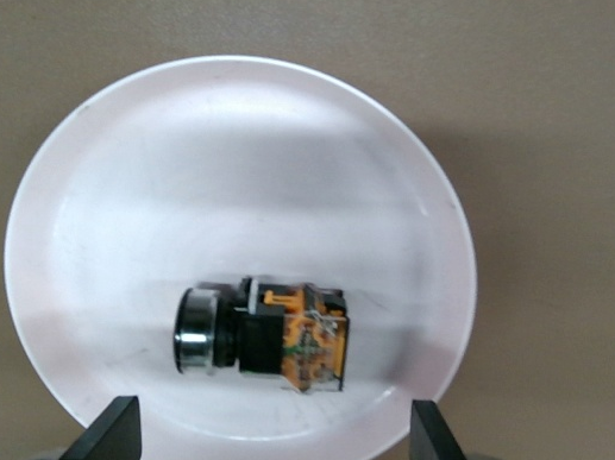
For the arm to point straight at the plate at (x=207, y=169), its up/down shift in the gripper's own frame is 8.6 centimetres up.
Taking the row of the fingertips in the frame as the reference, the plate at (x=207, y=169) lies above it.
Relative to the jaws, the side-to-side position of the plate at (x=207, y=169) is 3.0 centimetres to the left.
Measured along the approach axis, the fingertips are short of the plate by 3.0 centimetres.
